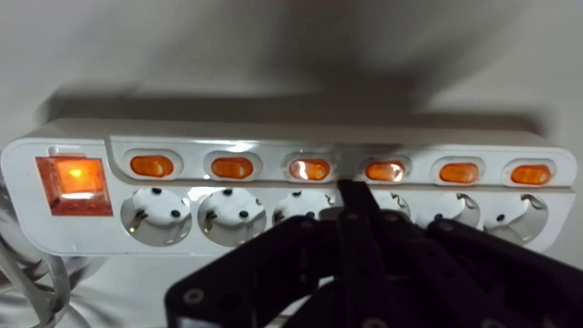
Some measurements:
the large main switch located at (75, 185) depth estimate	7.0 in.
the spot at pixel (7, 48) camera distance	7.2 in.
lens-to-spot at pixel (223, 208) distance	8.1 in.
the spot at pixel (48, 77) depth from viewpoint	7.5 in.
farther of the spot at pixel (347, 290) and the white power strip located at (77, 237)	The white power strip located at (77, 237).
